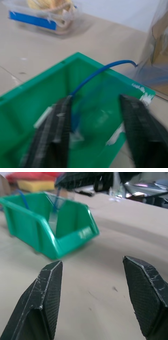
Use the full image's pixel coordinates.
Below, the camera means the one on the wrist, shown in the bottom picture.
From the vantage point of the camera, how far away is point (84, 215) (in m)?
0.282

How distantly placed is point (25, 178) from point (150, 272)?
467mm

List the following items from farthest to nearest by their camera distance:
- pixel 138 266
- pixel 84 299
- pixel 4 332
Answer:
1. pixel 84 299
2. pixel 138 266
3. pixel 4 332

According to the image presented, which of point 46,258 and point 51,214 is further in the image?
point 51,214

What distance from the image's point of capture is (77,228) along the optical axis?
1.006 ft

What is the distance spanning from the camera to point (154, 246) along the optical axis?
1.058 ft

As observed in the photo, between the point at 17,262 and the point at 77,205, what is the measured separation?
15.9cm

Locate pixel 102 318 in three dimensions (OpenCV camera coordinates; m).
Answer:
(0.021, 0.070, 0.156)

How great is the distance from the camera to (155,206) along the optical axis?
2.086ft

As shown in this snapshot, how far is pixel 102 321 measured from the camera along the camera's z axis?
0.152m

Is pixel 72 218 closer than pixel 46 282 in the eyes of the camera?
No

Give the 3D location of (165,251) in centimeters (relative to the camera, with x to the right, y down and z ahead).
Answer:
(18.0, -1.0, 30.6)

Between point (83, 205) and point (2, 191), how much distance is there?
0.875ft

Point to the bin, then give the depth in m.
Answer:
(45, 228), 0.212 m

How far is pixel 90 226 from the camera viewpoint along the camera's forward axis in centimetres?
28.5

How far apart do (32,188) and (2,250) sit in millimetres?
269

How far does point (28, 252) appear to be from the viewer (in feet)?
0.880

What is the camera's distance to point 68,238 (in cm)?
24.7
